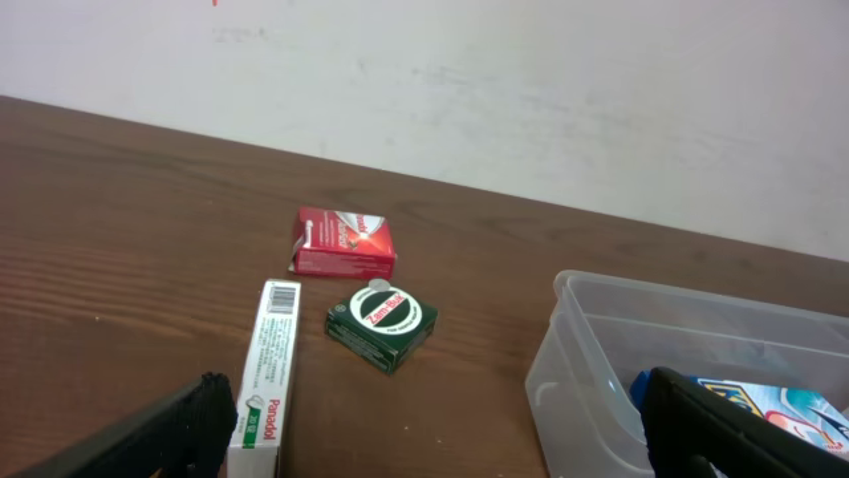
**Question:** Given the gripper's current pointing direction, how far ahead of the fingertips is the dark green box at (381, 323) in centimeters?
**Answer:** 18.9 cm.

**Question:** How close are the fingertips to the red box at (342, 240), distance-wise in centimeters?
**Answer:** 30.1 cm.

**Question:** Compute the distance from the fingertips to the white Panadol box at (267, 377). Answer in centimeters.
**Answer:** 16.0 cm.

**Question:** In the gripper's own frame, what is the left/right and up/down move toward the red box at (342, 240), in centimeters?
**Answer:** Left: 7.6 cm, down: 9.7 cm.

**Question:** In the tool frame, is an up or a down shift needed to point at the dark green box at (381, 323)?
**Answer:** Down.

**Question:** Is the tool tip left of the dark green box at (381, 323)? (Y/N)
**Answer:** N.

